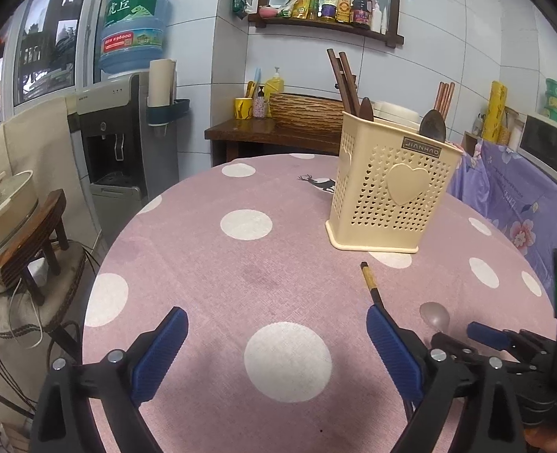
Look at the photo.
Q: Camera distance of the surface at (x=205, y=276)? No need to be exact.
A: About 22 cm
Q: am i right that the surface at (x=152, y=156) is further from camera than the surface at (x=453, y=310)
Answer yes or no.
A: Yes
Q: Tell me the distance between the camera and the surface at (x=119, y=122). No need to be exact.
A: About 59 cm
